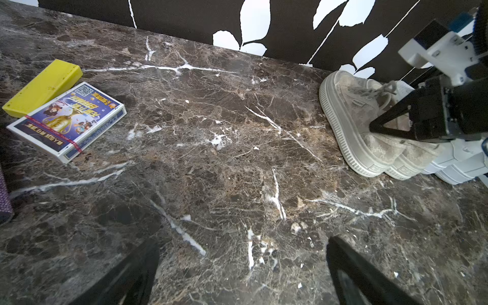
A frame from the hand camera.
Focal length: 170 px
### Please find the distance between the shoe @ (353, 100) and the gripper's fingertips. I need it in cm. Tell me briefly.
Measured from the fingertips, the shoe @ (353, 100) is 37.7 centimetres away.

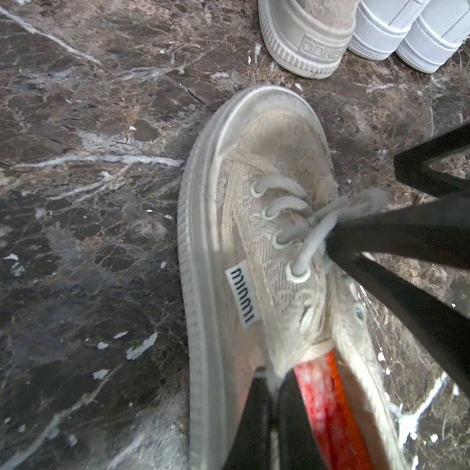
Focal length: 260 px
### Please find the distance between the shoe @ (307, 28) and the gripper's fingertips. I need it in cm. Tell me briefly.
Measured from the fingertips, the shoe @ (307, 28) is 23.6 centimetres away.

